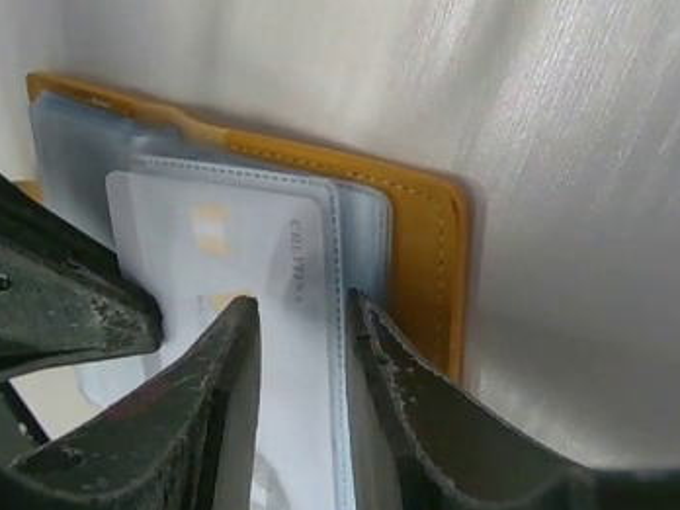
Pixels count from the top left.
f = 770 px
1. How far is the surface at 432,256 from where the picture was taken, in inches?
Around 5.3 inches.
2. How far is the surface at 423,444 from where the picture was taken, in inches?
Around 3.2 inches.
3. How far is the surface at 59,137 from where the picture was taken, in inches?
Around 8.3 inches.
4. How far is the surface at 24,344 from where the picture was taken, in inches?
Around 7.1 inches.
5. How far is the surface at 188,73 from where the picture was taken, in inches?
Around 6.8 inches.
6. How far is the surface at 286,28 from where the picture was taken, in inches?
Around 5.7 inches.
